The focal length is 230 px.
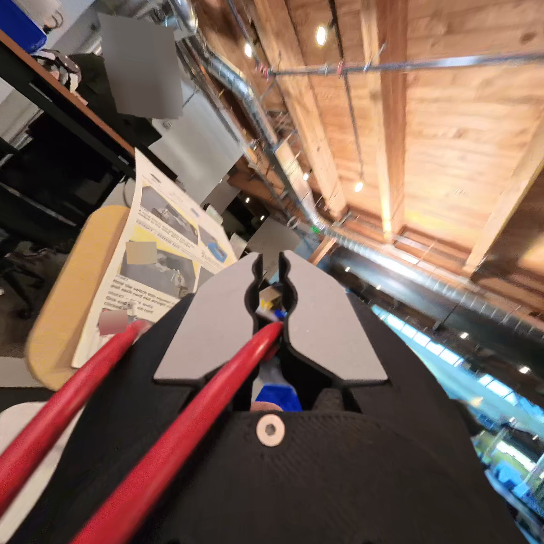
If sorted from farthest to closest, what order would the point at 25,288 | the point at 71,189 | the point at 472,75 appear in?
the point at 472,75 → the point at 25,288 → the point at 71,189

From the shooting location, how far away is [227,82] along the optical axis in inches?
109.84

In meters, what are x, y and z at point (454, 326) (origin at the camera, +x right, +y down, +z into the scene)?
(2.953, 0.880, 3.703)

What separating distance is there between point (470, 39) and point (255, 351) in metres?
2.81

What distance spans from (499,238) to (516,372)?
11.453ft

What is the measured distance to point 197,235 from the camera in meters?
0.47

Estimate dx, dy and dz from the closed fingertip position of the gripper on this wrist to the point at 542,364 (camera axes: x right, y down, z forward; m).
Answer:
(3.618, 1.243, 2.908)

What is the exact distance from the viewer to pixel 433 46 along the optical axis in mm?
1864

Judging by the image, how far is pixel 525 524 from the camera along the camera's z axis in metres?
3.32

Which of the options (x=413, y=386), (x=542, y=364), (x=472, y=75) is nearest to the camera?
(x=413, y=386)

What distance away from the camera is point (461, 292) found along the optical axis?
333.2 cm

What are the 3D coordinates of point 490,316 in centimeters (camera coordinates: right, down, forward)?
(302.9, 61.2, 317.1)

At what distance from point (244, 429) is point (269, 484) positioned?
1.0cm

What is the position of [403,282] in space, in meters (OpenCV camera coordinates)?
(2.480, 0.200, 4.291)

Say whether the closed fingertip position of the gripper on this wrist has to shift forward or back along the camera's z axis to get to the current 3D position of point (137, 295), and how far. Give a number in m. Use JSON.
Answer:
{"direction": "forward", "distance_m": 0.166}

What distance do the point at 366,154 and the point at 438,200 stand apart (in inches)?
46.98

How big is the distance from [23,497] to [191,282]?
30.7cm

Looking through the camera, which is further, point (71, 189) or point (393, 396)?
point (71, 189)

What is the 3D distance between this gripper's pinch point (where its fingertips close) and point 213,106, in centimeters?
494.1

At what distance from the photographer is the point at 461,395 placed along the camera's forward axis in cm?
486.8

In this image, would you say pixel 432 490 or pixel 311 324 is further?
pixel 311 324

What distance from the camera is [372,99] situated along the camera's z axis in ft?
7.19

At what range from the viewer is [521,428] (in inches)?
173.23

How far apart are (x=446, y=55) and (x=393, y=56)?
40.0 cm

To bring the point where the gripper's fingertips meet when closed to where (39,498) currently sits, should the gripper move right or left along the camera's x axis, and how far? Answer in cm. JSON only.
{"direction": "left", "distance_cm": 4.5}

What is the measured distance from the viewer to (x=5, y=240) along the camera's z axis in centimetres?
125.1

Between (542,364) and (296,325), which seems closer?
(296,325)
